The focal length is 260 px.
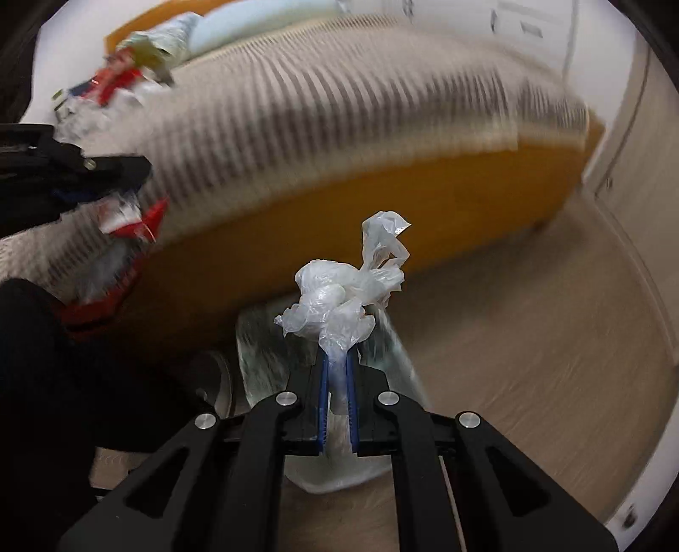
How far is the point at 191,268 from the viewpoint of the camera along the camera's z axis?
12.45 inches

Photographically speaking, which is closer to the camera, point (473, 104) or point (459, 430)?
point (459, 430)

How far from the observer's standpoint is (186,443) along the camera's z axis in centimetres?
5.6

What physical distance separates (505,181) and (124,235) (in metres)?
0.536

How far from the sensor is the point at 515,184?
1.308ft

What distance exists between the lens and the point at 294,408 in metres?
0.078

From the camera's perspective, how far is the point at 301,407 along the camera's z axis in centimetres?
8.1

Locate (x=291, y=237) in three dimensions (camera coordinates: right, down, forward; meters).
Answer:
(-0.065, -0.060, 0.346)

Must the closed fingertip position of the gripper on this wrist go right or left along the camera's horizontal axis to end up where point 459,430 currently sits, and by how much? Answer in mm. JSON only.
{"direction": "right", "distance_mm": 35}

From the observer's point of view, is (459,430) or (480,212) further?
(480,212)

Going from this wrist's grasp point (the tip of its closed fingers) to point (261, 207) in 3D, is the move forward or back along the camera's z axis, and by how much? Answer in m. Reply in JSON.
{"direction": "forward", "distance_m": 0.150}

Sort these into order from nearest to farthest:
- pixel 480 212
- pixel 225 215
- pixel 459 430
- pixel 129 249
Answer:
pixel 459 430 < pixel 129 249 < pixel 225 215 < pixel 480 212

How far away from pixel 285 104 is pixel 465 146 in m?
0.237

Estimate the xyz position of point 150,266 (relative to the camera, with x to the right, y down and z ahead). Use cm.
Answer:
(-25.4, -2.1, 28.2)

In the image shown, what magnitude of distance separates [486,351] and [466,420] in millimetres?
528

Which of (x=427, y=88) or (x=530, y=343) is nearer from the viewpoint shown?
(x=427, y=88)

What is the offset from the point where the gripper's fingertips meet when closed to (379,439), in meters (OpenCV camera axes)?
(0.011, 0.011, -0.062)

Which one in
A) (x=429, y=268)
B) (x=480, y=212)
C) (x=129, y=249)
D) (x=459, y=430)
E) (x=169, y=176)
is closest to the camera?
(x=459, y=430)

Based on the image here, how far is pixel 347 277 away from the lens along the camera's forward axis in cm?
15.6

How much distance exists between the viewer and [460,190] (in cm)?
37.0

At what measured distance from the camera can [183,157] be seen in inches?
7.58

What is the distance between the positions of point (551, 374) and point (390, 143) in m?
0.608

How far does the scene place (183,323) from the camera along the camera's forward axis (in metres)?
0.421

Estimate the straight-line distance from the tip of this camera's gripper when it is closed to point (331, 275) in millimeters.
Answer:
49

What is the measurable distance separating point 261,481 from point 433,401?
499 mm

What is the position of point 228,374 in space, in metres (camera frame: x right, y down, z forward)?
(-0.252, 0.210, 0.525)

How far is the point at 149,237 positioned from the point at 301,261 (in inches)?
10.40
